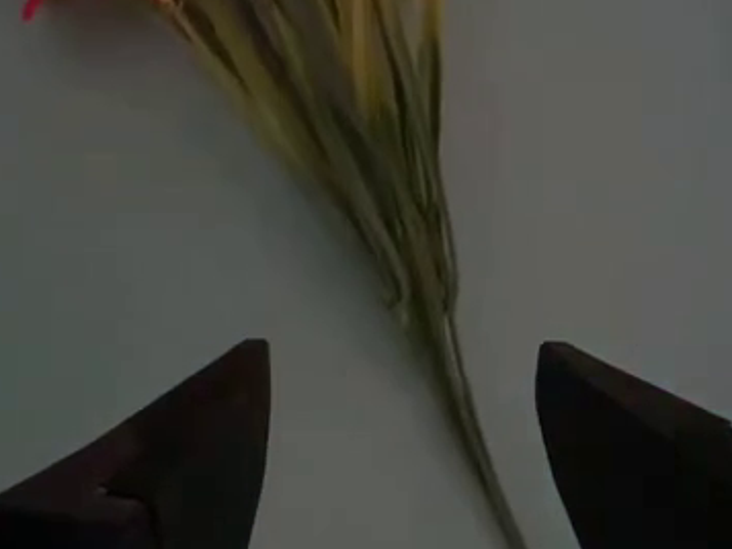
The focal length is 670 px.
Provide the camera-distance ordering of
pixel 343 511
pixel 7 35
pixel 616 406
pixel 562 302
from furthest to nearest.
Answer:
1. pixel 562 302
2. pixel 343 511
3. pixel 7 35
4. pixel 616 406

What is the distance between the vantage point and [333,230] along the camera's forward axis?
18.8 cm

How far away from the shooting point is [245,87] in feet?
0.56

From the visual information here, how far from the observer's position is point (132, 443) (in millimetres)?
69

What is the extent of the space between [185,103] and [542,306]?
4.92 inches

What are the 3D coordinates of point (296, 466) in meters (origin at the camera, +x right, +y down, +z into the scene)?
(-0.020, 0.055, 0.191)

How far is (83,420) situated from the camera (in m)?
0.17

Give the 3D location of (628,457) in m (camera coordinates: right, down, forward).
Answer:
(0.031, 0.022, 0.080)

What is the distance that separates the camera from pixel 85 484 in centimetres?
6.1

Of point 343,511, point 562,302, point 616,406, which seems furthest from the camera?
point 562,302

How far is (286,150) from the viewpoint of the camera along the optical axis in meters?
0.18

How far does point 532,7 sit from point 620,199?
0.07 m

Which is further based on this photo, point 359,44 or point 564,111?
point 564,111

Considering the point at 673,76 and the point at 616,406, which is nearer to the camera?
the point at 616,406

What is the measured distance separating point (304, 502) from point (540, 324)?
9.2 cm

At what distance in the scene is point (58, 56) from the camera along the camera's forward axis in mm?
164

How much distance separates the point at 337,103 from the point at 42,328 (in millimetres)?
95

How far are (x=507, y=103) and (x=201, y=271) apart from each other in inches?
4.17

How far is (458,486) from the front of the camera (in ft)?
0.68

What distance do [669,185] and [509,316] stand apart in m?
0.08

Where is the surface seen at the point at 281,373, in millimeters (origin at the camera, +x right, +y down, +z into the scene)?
(-24, 28, 188)

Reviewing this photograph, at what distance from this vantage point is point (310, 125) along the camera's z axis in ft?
0.57

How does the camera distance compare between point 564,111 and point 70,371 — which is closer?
point 70,371
